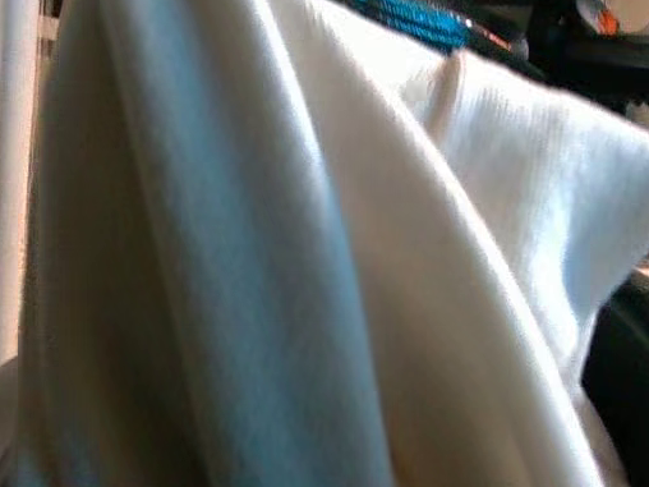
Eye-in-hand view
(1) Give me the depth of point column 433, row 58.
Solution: ~62 mm
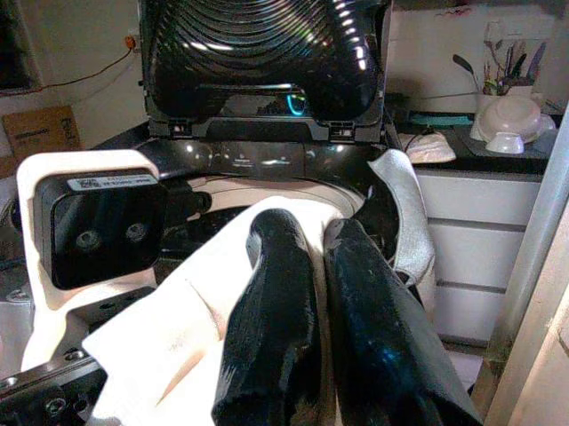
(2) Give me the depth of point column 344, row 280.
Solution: ~69 mm
